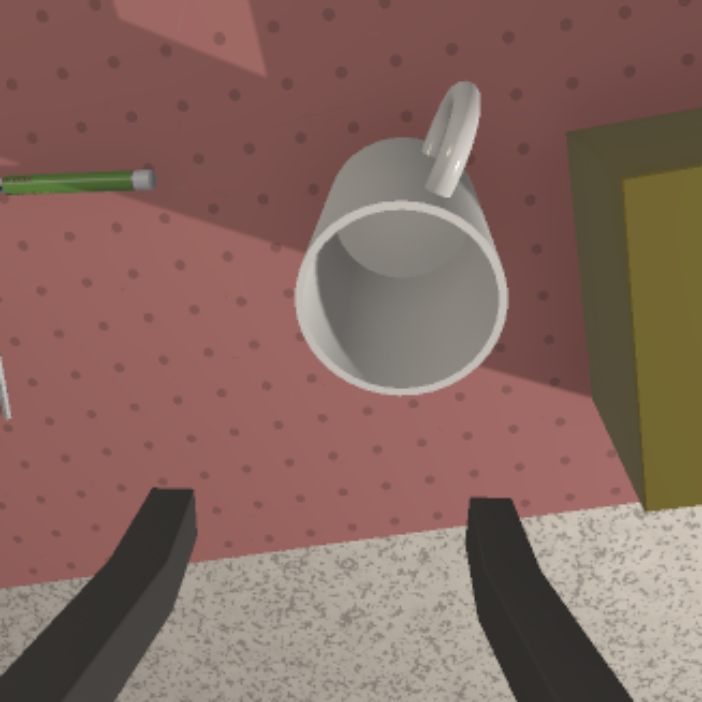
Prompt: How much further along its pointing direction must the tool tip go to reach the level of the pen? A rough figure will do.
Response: The pen: 0.20 m.

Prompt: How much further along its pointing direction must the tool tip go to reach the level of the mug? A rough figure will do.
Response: The mug: 0.20 m.

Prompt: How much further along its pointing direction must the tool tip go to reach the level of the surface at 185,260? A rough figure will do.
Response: The surface at 185,260: 0.21 m.

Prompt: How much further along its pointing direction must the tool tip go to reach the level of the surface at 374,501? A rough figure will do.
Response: The surface at 374,501: 0.21 m.

